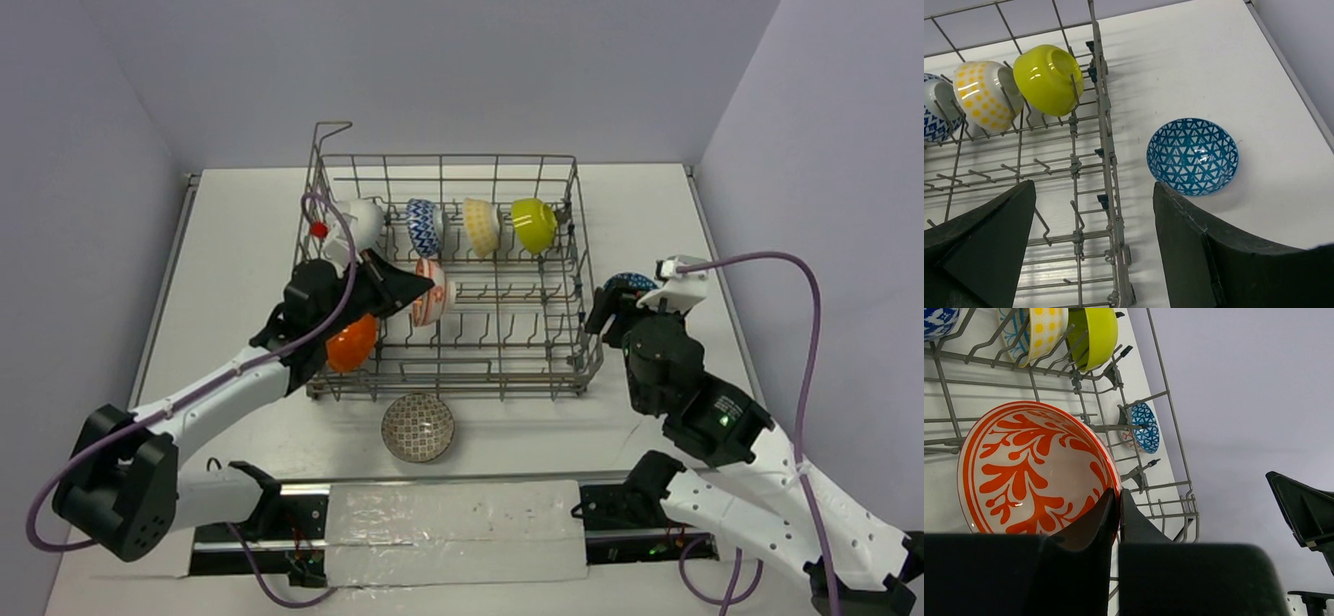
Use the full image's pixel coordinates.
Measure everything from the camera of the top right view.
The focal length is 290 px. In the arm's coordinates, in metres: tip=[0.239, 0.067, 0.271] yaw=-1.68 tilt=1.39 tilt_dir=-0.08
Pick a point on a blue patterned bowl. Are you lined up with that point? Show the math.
Blue patterned bowl: pixel (1193, 156)
Where the gripper would land if lowered vertically: (1135, 265)
Gap right in the picture ≈ 0.093 m
Gap up in the picture ≈ 0.146 m
Picture right, in the arm's axes = (cos(yaw), sin(yaw)) = (cos(-1.68), sin(-1.68)) = (-0.109, -0.994)
Picture up, in the arm's axes = (-sin(yaw), cos(yaw)) = (0.994, -0.109)
Move = gap right × picture right + gap up × picture up = 0.093 × (-0.109, -0.994) + 0.146 × (0.994, -0.109) = (0.135, -0.108) m
New position = tip + move = (0.239, 0.067) + (0.135, -0.108) = (0.374, -0.041) m
Distance to move = √(0.135² + (-0.108)²) = 0.173 m
Lined up (within 0.02 m)? 0.173 ≥ 0.02, so no
